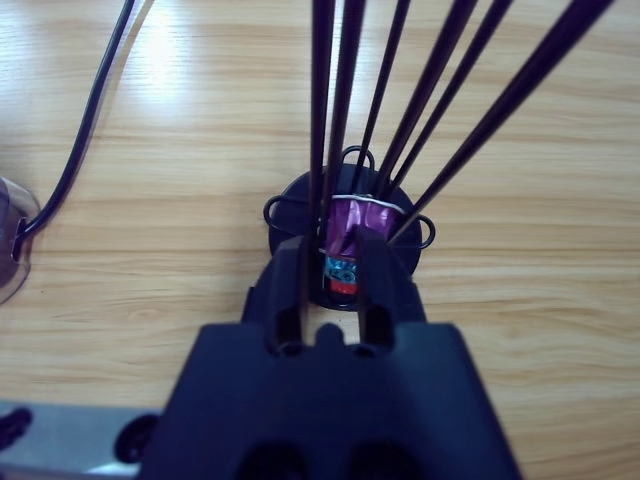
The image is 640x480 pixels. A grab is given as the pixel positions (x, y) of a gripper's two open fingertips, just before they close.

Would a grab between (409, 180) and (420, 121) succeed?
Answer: No

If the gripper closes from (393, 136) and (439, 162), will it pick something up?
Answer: Yes

